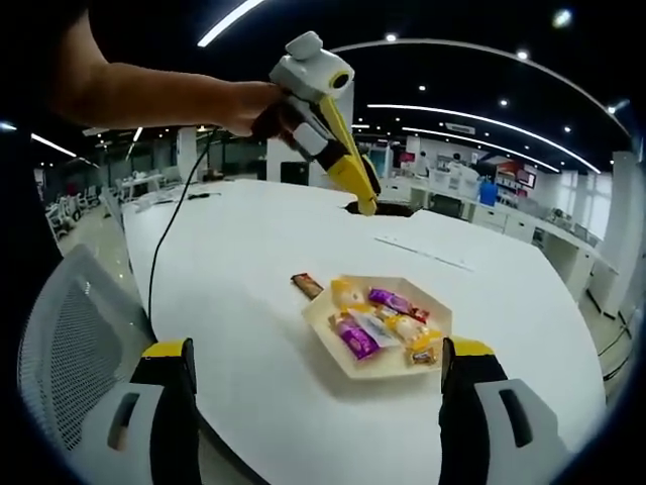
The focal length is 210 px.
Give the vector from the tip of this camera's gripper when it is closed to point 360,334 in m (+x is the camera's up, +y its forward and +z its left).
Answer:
(-0.052, 0.112, -0.039)

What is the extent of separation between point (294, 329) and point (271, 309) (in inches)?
2.17

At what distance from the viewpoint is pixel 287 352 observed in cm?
23.8

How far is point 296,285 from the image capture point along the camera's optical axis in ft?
1.233

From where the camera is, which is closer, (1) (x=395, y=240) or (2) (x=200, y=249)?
(2) (x=200, y=249)

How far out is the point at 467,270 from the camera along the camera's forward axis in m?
0.451

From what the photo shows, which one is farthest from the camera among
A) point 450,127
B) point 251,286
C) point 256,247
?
point 450,127

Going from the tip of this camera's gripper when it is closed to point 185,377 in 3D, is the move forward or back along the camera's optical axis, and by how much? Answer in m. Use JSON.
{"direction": "back", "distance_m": 0.065}

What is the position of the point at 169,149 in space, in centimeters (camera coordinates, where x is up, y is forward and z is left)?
(277.9, 449.4, 428.7)

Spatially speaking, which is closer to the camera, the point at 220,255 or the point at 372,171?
the point at 372,171

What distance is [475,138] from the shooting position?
14.440 feet

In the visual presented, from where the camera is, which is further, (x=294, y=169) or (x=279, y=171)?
(x=279, y=171)

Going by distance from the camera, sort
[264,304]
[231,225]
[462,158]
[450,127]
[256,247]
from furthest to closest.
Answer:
[462,158] > [450,127] > [231,225] > [256,247] > [264,304]

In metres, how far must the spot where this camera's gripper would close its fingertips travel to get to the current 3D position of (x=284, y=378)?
0.127

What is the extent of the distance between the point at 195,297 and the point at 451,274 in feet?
1.763

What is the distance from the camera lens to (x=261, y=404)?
16.7cm

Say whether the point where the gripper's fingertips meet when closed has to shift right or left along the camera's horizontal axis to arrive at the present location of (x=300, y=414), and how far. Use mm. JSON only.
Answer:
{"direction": "left", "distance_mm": 30}

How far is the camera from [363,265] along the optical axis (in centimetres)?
45.7

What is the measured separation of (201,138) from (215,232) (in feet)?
19.684

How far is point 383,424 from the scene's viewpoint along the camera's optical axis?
148 mm

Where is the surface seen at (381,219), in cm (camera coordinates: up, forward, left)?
(10.4, 80.5, -24.0)

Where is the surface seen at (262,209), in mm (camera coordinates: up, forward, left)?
(152, 850, 233)

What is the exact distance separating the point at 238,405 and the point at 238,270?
0.938ft

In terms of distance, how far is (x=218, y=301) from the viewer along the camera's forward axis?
314mm

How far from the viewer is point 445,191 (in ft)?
6.651

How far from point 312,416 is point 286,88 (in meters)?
0.339

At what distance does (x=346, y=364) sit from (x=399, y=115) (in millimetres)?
6295
